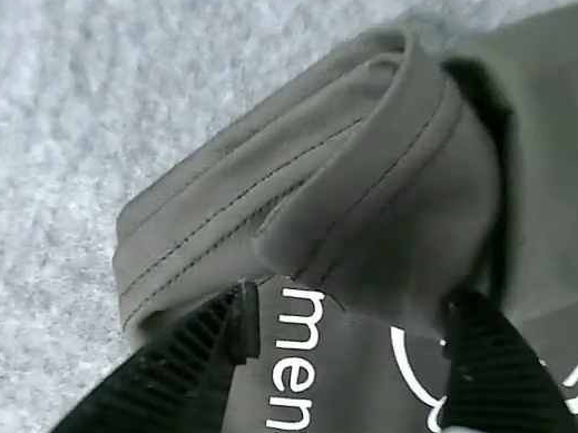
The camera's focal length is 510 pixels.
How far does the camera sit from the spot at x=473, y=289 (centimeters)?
I'd say 12.3 cm.
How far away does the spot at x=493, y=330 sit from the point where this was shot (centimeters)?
That's 10.5 cm.
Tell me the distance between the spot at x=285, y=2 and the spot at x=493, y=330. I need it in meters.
I'd say 0.087 m.
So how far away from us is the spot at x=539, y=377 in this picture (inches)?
3.6 in from the camera.
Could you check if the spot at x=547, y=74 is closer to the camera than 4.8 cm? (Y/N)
N.
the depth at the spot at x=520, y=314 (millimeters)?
Depth: 126 mm.
